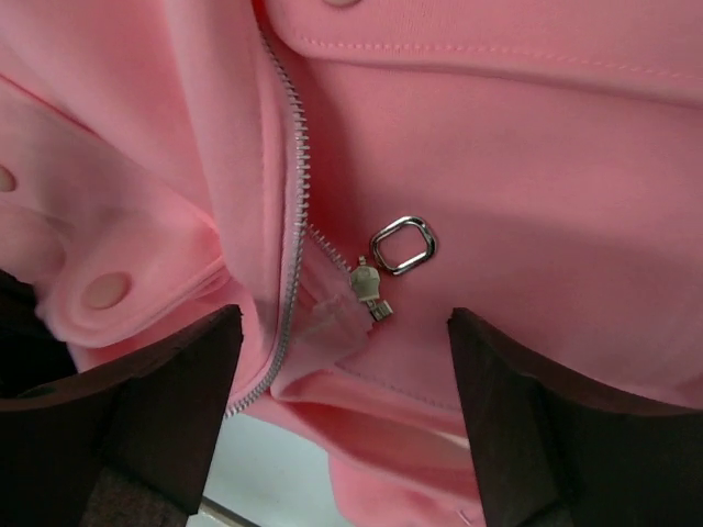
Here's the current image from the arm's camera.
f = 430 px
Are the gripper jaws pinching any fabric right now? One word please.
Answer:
No
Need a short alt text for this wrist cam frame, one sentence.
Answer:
A robot gripper hovers over a pink garment with an open metal zipper.
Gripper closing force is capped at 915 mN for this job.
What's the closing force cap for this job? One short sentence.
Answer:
The closing force is capped at 915 mN.
whats the distance gripper tips -> the point at (368, 283)
Measure in centimetres.
Answer:
approx. 1.4 cm
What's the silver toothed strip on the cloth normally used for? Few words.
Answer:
Fastening a garment closed
